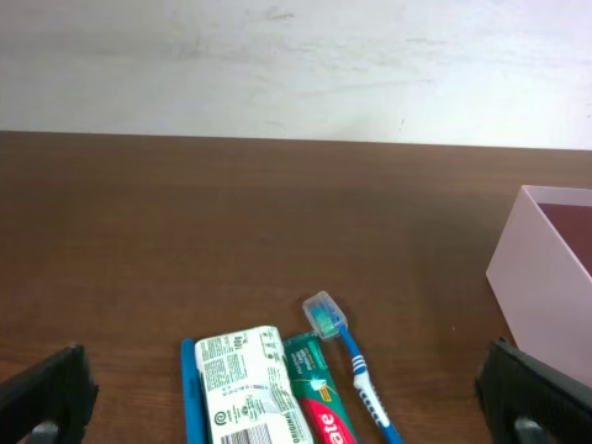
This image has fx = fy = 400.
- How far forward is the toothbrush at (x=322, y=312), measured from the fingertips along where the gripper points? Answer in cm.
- Something like 17.2 cm.
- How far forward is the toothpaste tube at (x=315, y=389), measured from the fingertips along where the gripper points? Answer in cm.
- Something like 10.7 cm.
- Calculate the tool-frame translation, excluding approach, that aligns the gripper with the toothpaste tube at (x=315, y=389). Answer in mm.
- It's 16 mm to the right and 129 mm down.
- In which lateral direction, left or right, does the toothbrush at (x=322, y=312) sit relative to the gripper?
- Right.
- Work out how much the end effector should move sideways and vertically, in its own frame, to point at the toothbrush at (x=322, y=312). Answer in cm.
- Aligning the claw with the toothbrush at (x=322, y=312) in gripper coordinates takes 2.5 cm to the right and 12.2 cm down.
